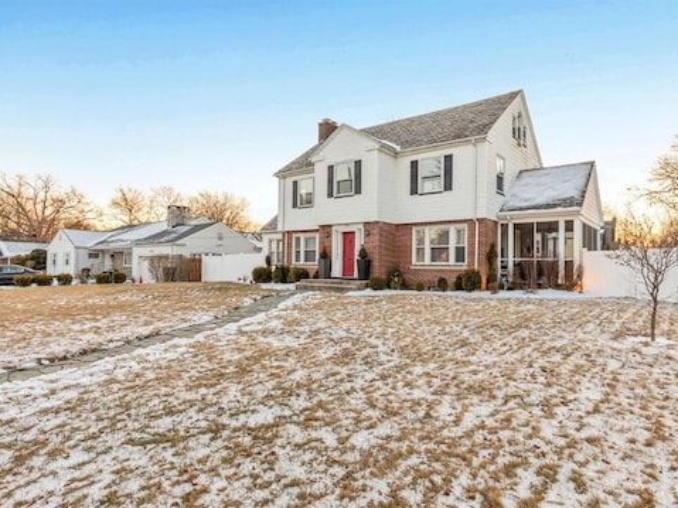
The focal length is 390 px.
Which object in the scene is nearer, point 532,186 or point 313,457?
point 313,457

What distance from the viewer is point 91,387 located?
5.50 meters

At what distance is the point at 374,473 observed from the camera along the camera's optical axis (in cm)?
304

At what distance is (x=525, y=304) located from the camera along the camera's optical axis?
10987 millimetres

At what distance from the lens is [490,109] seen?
53.7 feet

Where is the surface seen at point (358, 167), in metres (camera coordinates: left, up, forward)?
(-0.91, 3.69, 16.86)

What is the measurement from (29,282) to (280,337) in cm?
2355

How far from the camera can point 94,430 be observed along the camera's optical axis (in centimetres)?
416

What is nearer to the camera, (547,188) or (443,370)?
(443,370)

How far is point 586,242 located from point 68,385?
1750 cm

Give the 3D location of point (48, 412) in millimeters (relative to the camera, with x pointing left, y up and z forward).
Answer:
(3218, -1773, 4719)

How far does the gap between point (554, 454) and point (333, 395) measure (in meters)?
2.43

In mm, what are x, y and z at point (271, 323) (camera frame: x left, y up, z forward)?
(1577, -1652, 9590)

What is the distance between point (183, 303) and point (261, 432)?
409 inches

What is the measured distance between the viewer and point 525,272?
15203 millimetres

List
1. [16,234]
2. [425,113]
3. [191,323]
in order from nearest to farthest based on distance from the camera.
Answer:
[191,323] → [425,113] → [16,234]

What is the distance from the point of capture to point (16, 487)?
326cm

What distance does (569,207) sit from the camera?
45.2 feet

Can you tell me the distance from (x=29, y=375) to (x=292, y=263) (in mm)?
14268

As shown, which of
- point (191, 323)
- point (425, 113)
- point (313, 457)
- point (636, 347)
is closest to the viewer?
point (313, 457)

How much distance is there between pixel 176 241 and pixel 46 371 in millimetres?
24977

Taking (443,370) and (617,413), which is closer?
(617,413)

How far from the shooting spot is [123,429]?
414cm
